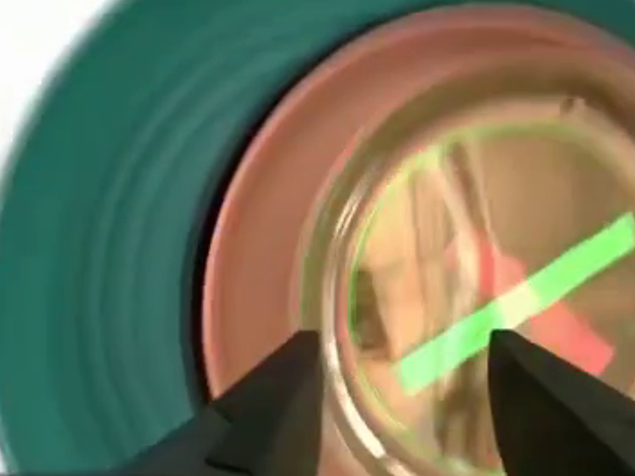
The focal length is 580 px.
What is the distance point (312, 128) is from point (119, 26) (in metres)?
0.078

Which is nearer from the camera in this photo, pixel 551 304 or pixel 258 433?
pixel 258 433

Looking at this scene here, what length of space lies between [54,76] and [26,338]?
0.291 feet

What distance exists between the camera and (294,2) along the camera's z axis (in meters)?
0.196

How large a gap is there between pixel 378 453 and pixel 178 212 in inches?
4.01

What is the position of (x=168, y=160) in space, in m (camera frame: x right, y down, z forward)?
(-0.050, -0.026, 0.201)

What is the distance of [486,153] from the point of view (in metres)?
0.195

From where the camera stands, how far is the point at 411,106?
0.604 ft

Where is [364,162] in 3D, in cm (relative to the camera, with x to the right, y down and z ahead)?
(1.5, -2.3, 18.3)

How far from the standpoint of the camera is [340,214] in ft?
0.603

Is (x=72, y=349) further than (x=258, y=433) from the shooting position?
Yes

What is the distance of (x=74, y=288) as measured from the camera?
20.3 centimetres

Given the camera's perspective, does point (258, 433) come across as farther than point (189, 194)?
No

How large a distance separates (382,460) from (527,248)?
88mm

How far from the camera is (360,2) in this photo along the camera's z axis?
0.193 metres

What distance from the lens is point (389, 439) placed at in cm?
18.1

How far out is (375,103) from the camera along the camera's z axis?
0.183 meters

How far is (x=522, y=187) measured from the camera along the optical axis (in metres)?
0.199

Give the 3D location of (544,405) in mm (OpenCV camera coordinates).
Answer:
(32, 24, 80)

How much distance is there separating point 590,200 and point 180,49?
15.2cm

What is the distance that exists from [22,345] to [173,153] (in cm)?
8.3
